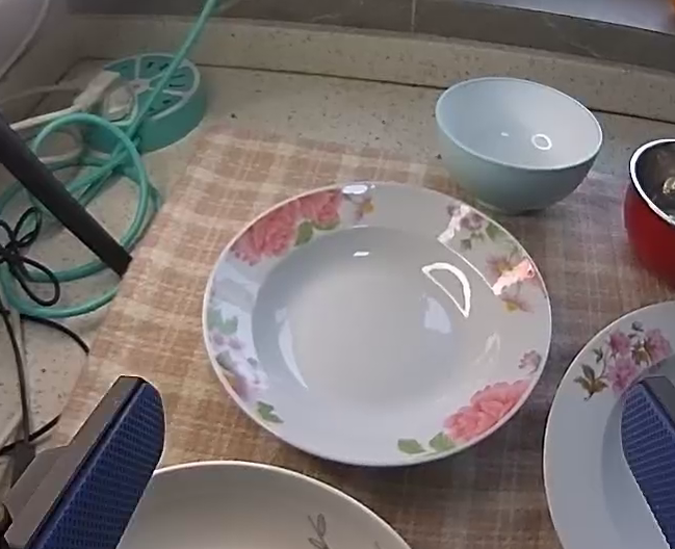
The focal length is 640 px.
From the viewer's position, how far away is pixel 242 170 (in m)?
0.44

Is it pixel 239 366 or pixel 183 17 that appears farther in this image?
pixel 183 17

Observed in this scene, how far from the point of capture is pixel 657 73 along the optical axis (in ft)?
1.67

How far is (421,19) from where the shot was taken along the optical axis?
52.9cm

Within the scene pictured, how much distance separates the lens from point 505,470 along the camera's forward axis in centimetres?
29.8

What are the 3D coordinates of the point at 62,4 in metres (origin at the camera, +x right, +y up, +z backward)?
(-0.285, 0.264, -0.565)

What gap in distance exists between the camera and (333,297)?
36.6cm

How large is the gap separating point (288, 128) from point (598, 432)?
1.161ft

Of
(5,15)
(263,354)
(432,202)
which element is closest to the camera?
(263,354)

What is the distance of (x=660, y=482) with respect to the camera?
0.09 m

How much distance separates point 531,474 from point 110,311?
244 millimetres

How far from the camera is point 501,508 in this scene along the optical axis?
0.28m

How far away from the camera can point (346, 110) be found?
0.54 m

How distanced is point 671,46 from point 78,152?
1.701ft

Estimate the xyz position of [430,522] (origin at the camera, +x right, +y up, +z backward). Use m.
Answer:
(0.041, -0.117, -0.283)

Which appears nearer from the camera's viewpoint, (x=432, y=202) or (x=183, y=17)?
(x=432, y=202)

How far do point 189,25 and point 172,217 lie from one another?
0.26 m

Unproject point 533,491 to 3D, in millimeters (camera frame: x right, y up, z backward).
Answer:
(93, -108, -291)

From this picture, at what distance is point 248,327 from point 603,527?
20.0 centimetres

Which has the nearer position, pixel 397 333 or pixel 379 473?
pixel 379 473

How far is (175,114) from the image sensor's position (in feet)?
1.63

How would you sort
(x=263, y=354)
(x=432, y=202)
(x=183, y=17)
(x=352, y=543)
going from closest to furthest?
1. (x=352, y=543)
2. (x=263, y=354)
3. (x=432, y=202)
4. (x=183, y=17)

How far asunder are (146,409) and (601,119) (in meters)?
0.53
